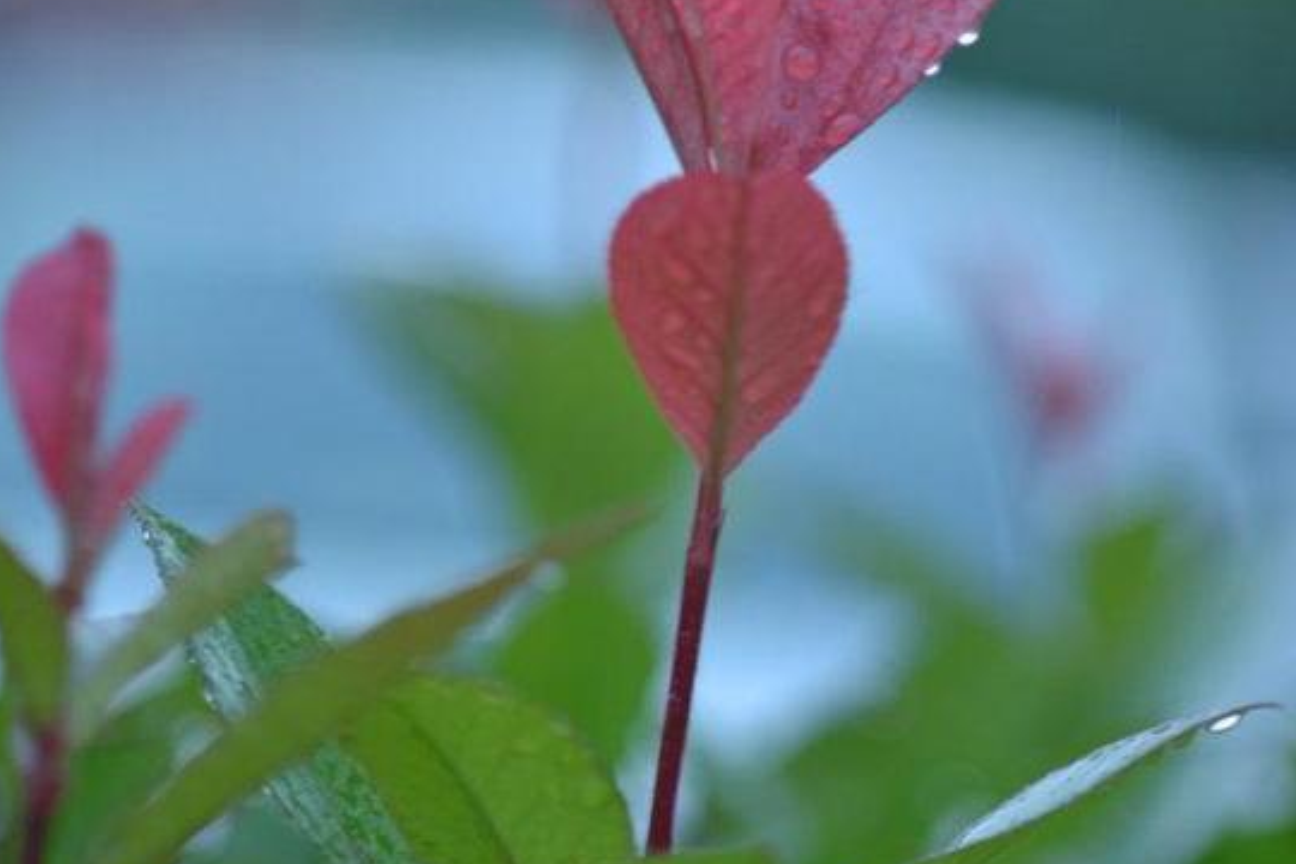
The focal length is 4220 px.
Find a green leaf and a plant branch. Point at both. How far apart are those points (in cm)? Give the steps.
Green leaf: at (368, 841), depth ≈ 39.4 cm
Plant branch: at (685, 654), depth ≈ 38.1 cm
Difference across the image ≈ 3.5 cm
Depth difference = 39.4 - 38.1 = 1.3 cm
Straight-line distance = √(difference across the image² + depth difference²) = √(3.5² + 1.3²) = 3.7 cm
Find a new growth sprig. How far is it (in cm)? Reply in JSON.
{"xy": [762, 104], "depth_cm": 38.9}
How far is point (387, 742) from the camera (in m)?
0.38
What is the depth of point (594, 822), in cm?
38.6
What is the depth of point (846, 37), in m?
0.39
